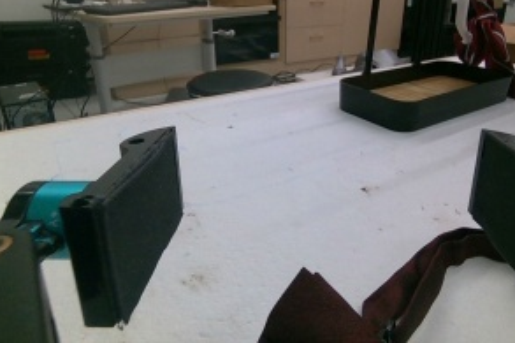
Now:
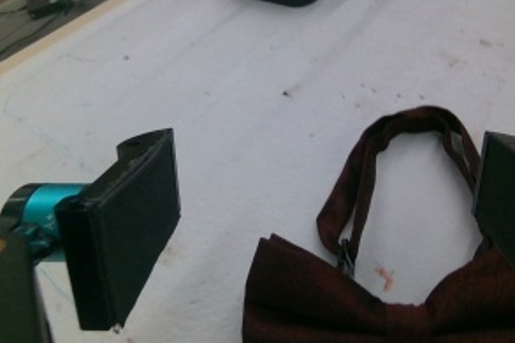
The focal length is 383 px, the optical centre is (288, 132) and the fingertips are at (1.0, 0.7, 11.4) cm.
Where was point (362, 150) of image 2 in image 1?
[433, 251]
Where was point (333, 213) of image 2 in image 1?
[384, 302]
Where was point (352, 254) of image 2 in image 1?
[395, 340]
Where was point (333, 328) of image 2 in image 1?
out of view
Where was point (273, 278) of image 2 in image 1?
[302, 313]
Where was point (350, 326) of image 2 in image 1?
out of view
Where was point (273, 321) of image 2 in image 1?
out of view
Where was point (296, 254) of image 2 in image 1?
[333, 296]
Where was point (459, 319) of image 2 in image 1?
out of view
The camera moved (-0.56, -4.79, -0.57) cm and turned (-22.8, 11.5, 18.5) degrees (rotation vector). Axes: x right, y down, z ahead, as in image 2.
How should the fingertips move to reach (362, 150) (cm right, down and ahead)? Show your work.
Same point in image 1: (433, 251)
Lens distortion: small
Without the rotation = (433, 251) rotated by (22.8, -11.5, -18.5) degrees = (353, 59)
Shift in y = 59 - 150 = -91 px
Pixels from centre = 59 - 132 = -73 px
Depth = (focal length * move down - pixels from centre * move ahead) / shift = (383 * (-4.79) - (-73) * (-0.57)) / (-91) = (-1834.57 - 41.61) / (-91) = -1876.18 / (-91) = 20.6 cm
Right of the camera = (x - centre x) * depth / focal length = (362 - 288) * 20.6 / 383 = 4.0 cm
Down from the camera = (y - centre y) * depth / focal length = (150 - 132) * 20.6 / 383 = 1.0 cm
Offset = (right, down, depth) - fingertips = (4.0, 1.0, 20.6) - (1.0, 0.7, 11.4) = (3.0, 0.3, 9.2) cm
Between the fingers? no
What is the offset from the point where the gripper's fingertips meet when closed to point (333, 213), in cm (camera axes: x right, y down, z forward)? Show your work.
Same point in image 1: (384, 302)
Lens distortion: small
Without the rotation = (384, 302) rotated by (22.8, -11.5, -18.5) degrees = (322, 116)
Shift in y = 116 - 213 = -97 px
Pixels from centre = 116 - 132 = -16 px
Depth = (focal length * move down - pixels from centre * move ahead) / shift = (383 * (-4.79) - (-16) * (-0.57)) / (-97) = (-1834.57 - 9.12) / (-97) = -1843.69 / (-97) = 19.0 cm
Right of the camera = (x - centre x) * depth / focal length = (333 - 288) * 19.0 / 383 = 2.2 cm
Down from the camera = (y - centre y) * depth / focal length = (213 - 132) * 19.0 / 383 = 4.0 cm
Offset = (right, down, depth) - fingertips = (2.2, 4.0, 19.0) - (1.0, 0.7, 11.4) = (1.2, 3.3, 7.6) cm
Between the fingers? no
